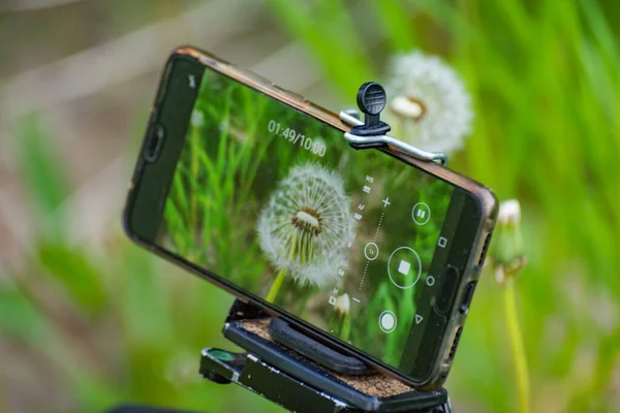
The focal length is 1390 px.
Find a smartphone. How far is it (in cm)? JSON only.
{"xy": [310, 218], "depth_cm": 52.7}
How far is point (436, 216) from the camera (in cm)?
50.8
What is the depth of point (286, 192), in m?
0.538
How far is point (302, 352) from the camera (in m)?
0.512
